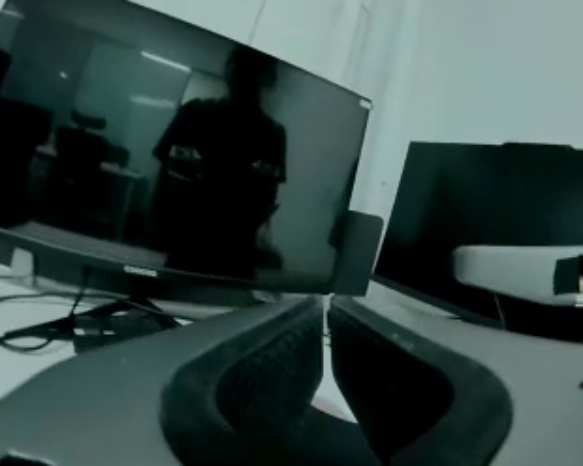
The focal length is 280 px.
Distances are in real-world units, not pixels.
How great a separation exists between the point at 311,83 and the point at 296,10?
377mm

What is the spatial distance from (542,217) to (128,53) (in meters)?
0.664

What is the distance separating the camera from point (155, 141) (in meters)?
0.352

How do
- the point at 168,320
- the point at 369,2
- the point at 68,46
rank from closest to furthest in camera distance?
the point at 68,46 < the point at 168,320 < the point at 369,2

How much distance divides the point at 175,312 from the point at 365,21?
823mm

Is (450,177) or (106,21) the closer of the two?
(106,21)

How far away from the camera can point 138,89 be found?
32.4 cm

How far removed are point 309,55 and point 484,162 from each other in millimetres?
499

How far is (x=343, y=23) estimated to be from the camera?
564 mm

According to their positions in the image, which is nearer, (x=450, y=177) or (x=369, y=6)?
(x=450, y=177)

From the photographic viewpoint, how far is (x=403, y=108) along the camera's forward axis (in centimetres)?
69.7

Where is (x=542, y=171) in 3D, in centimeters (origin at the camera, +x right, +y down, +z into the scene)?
(41.4, -8.0, 36.2)

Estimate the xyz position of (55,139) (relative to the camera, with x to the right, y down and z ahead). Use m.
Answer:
(-0.310, -0.103, 0.303)

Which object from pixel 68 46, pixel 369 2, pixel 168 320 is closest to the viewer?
pixel 68 46

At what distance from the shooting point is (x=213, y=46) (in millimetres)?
343

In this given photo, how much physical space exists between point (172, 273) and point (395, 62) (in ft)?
2.533

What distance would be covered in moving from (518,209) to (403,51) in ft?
1.890

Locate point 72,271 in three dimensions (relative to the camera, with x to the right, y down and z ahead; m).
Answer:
(-0.366, 0.080, 0.433)

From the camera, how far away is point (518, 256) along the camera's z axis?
0.129 meters

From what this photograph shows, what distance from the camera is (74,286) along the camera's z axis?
0.440 metres

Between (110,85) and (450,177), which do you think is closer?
(110,85)

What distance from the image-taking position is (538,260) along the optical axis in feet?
0.396

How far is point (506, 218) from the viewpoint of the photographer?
1.333 feet
